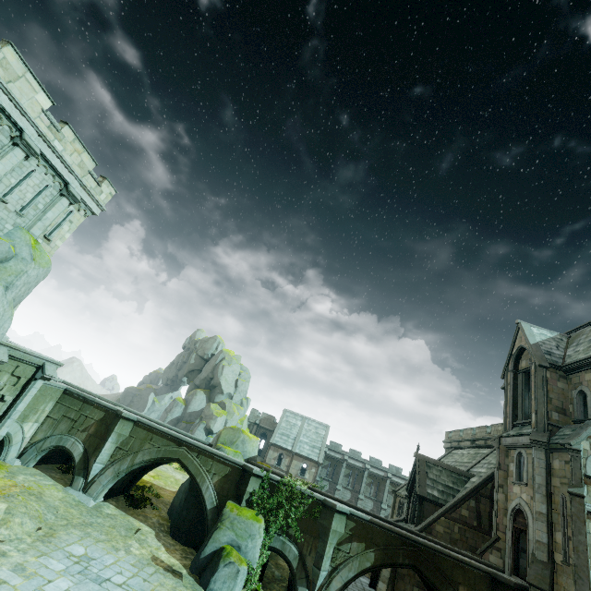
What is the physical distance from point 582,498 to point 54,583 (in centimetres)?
2338

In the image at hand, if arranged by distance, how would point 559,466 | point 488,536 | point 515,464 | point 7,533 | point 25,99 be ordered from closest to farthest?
point 7,533 → point 25,99 → point 559,466 → point 515,464 → point 488,536

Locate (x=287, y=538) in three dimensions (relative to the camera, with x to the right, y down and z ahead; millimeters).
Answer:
(-435, 13497, 16391)

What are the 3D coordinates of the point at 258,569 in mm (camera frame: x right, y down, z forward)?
(-1923, 14079, 15195)

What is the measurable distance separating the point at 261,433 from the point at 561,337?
45.7 m

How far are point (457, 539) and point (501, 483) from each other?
6.18 metres

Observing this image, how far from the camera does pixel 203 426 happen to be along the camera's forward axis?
1797 inches

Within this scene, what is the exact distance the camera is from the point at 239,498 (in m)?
17.2

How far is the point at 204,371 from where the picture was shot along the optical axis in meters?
55.3

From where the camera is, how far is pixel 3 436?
54.9 feet

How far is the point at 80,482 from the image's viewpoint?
703 inches

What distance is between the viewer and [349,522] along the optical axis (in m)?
16.8

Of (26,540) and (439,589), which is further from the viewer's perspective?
(439,589)

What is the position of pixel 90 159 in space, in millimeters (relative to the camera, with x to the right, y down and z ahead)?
(-12211, -8095, 17562)

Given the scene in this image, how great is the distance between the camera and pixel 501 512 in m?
19.7

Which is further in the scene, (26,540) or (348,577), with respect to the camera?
(348,577)

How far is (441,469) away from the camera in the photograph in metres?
26.2

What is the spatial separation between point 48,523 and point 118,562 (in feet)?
13.1

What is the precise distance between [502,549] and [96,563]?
22932mm

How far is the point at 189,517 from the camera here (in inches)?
697

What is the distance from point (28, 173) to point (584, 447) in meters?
33.2

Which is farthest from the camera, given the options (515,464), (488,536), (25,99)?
(488,536)

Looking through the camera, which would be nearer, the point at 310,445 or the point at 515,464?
the point at 515,464
